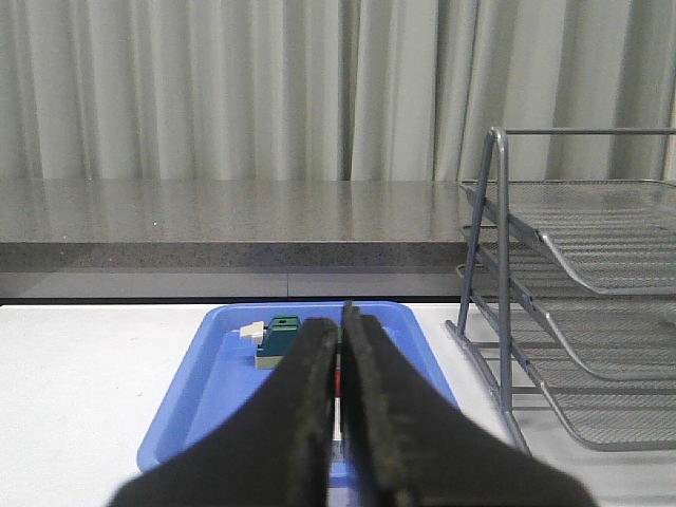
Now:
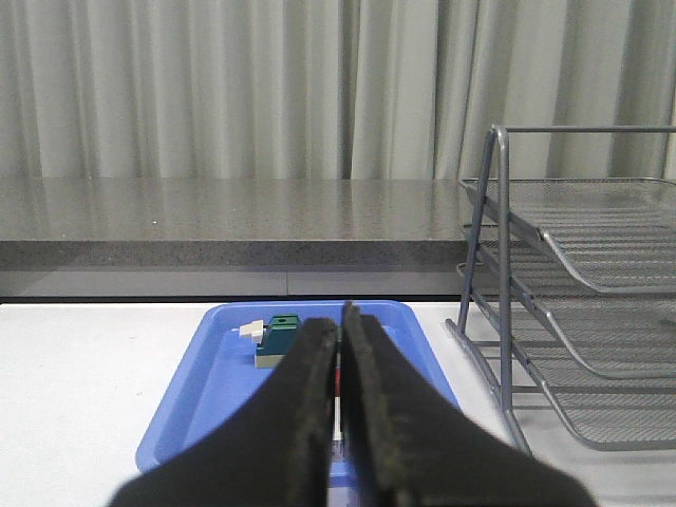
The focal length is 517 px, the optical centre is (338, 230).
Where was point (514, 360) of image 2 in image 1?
[514, 361]
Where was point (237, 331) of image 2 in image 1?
[237, 332]
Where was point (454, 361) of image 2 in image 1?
[454, 362]
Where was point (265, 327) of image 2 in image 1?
[265, 329]
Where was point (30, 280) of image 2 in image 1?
[31, 281]
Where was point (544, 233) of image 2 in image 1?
[543, 235]
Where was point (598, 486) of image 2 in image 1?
[597, 486]
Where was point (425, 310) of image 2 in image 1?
[424, 311]
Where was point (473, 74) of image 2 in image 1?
[473, 76]
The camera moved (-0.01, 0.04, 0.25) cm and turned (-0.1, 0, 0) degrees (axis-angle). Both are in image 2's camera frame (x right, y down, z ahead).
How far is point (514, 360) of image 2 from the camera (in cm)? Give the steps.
Match in image 1: (514, 361)
Lens distortion: small
With the camera's turn undone = (514, 361) rotated by (0.1, 0, 0) degrees = (514, 360)
Disparity in x = 514 - 514 = 0 px, too small to triangulate
Depth by eye ≈ 55.4 cm
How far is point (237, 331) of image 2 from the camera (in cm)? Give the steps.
Match in image 1: (237, 332)
Lens distortion: small
With the camera's turn undone = (237, 332) rotated by (0.1, 0, 0) degrees = (237, 331)
Disparity in x = 237 - 237 = 0 px, too small to triangulate
Depth by eye ≈ 65.3 cm
